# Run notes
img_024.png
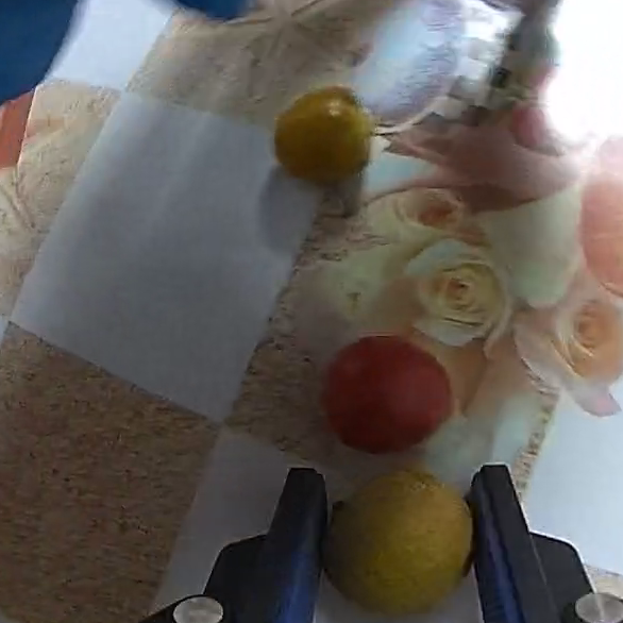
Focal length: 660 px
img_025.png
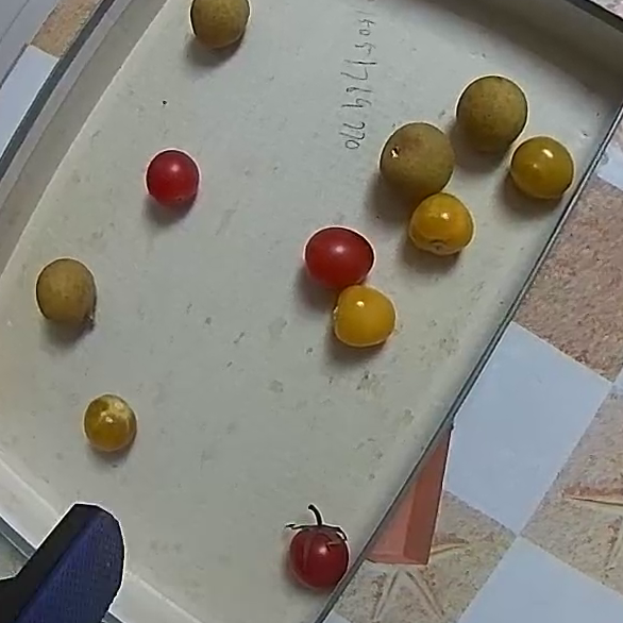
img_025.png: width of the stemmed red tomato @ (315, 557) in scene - 2.5 centimeters
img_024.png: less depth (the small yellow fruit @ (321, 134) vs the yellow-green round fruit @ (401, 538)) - The yellow-green round fruit
